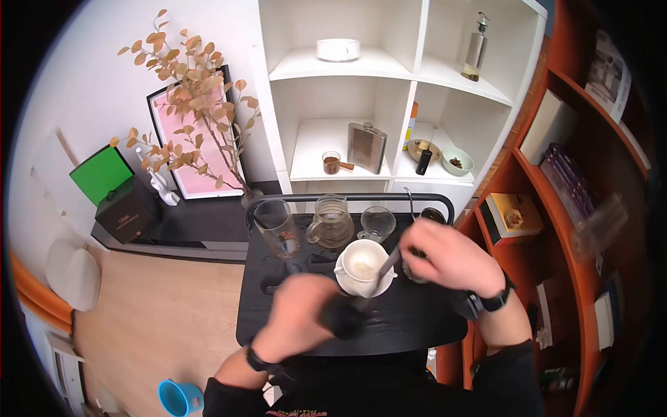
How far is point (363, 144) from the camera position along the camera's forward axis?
642 mm

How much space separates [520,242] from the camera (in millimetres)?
641

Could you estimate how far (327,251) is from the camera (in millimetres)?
572

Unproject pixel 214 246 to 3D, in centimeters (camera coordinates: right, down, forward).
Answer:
(-75.6, 17.4, 116.9)

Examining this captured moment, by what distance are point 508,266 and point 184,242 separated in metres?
1.838

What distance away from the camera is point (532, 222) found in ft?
2.099

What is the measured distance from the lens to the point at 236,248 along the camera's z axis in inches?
48.98

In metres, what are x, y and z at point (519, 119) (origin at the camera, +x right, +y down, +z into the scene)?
(0.585, -0.317, 0.431)

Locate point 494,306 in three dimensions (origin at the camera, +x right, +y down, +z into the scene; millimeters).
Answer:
(225, 125, 222)

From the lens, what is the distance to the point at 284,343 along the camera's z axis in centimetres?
23.7

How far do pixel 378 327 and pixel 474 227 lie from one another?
2.008 feet

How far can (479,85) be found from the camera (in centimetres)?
44.8

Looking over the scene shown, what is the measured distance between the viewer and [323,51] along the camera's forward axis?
16.50 inches

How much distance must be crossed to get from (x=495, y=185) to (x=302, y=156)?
0.738m

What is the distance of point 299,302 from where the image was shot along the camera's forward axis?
0.231 metres

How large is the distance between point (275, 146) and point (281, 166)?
0.082 meters
